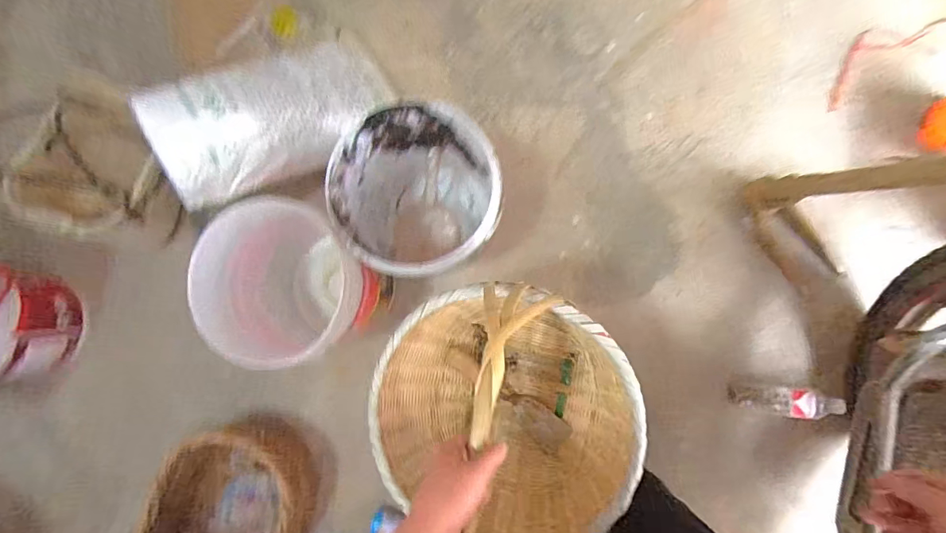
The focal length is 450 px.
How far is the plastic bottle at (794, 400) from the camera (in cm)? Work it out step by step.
Edge pixels: (727, 397), (846, 407)
True size ~ 25.7 cm
Size in the image = sqrt((846 - 727)**2 + (407 - 397)**2) = 119 px
Distance from the camera = focal length * true size / size in the image = 450 * 25.7 / 119 = 97.2 cm
